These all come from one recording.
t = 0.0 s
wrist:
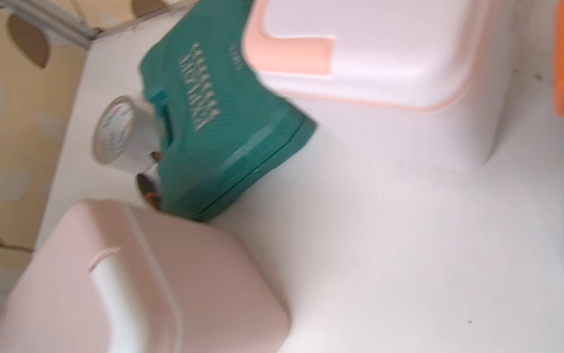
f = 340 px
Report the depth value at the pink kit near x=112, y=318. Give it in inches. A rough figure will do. 10
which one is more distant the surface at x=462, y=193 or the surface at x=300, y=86 surface at x=462, y=193
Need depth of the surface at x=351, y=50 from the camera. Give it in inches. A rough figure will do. 7
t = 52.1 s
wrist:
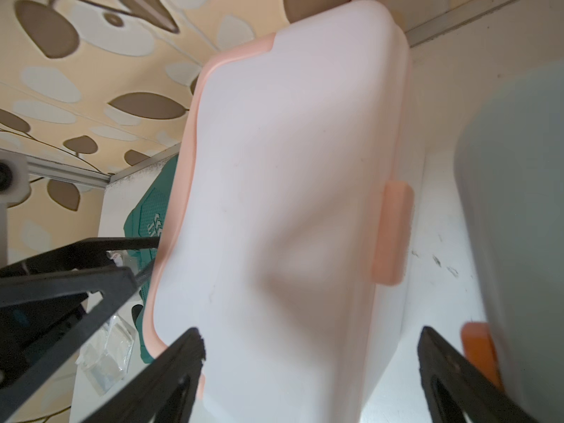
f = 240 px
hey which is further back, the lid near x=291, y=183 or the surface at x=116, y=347 surface at x=116, y=347
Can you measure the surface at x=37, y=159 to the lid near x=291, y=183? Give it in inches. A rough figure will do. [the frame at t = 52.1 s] 30
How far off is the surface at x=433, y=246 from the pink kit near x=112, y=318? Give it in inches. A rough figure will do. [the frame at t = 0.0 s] 9
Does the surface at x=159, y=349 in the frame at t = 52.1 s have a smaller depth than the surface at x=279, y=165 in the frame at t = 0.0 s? yes
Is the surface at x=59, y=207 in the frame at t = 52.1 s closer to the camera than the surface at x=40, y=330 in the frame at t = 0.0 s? no
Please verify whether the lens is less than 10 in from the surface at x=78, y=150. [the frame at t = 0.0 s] no
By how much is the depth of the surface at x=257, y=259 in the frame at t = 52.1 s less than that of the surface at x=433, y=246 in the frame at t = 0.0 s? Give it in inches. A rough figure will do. 6
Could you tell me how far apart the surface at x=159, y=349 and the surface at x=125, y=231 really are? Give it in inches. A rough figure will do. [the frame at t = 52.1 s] 14
